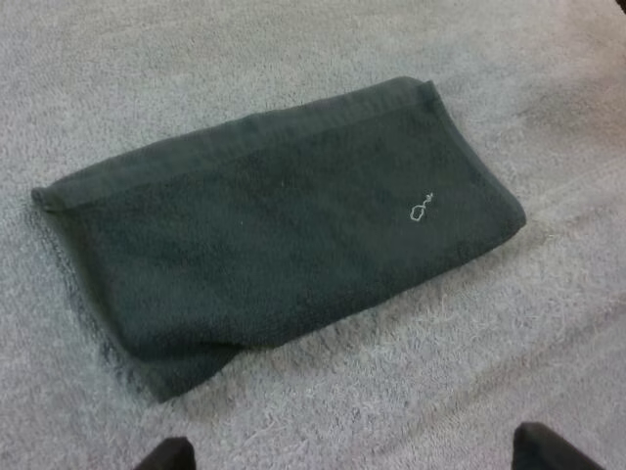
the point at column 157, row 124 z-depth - 370mm
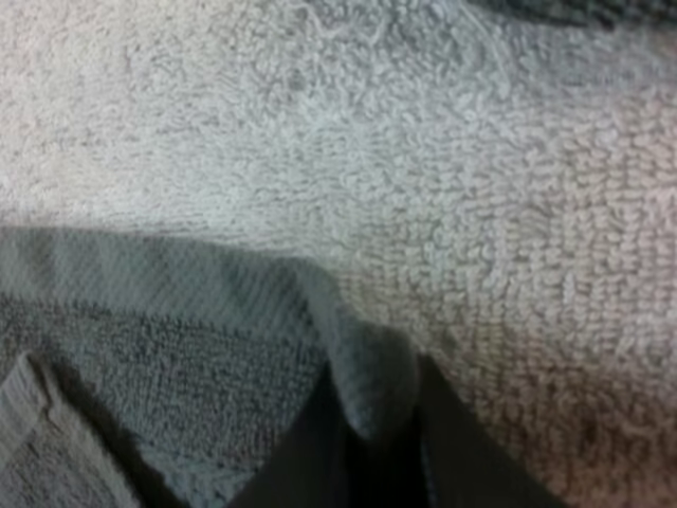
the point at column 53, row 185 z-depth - 160mm
